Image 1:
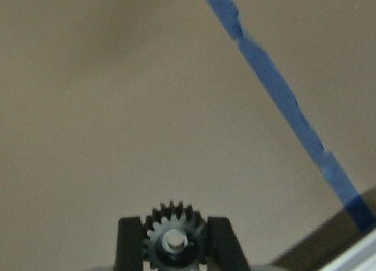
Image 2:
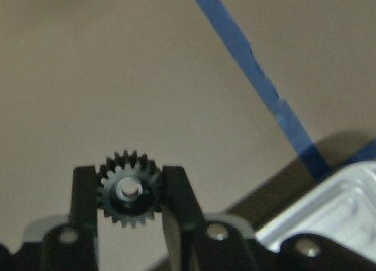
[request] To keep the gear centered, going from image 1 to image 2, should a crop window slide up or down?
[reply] up
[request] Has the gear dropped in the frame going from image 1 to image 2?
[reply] no
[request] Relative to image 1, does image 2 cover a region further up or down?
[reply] down
